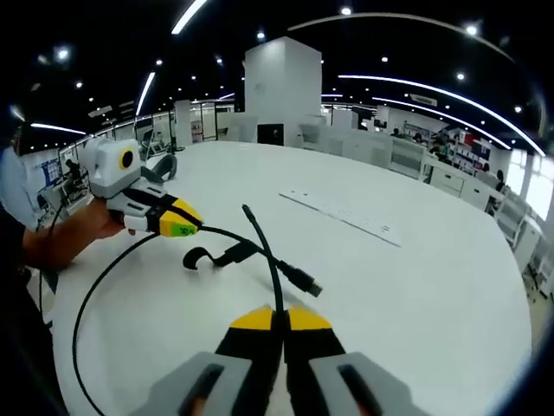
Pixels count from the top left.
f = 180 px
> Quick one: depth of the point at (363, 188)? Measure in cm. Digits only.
50.0
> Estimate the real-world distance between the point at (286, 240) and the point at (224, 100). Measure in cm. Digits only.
703.4
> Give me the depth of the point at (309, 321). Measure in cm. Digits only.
8.7
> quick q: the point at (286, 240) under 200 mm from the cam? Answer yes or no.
No.
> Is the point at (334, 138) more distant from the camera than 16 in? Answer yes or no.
Yes.
